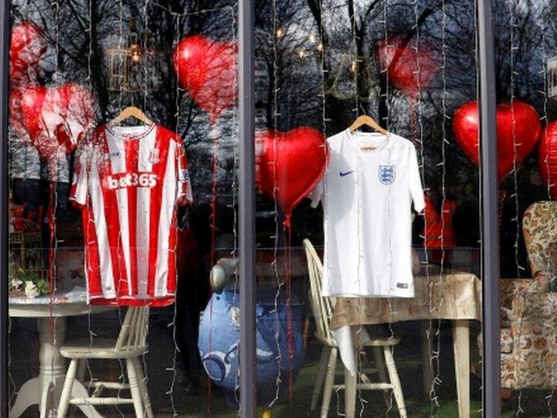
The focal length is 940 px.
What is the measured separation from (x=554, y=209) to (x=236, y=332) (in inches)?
60.3

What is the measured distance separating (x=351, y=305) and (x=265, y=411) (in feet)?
1.96

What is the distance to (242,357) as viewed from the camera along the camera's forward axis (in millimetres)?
3627

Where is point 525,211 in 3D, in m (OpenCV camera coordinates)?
(1.10, 0.01, 4.23)

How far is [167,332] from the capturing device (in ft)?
13.5

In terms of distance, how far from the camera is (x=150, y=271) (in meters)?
4.08

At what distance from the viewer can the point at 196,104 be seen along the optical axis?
4082 millimetres

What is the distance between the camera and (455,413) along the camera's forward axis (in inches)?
164

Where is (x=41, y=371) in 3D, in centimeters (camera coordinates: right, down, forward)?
(-102, 70, 400)

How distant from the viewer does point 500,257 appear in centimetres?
386

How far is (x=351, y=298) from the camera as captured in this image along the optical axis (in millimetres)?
4163

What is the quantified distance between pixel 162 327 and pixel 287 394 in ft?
2.05

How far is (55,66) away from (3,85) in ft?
1.75

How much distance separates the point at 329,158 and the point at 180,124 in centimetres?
68

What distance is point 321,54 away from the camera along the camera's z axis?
4197 mm

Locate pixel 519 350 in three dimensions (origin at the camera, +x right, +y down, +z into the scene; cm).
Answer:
(109, 64, 428)

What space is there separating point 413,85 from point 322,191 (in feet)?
2.12

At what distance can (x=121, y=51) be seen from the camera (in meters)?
4.12
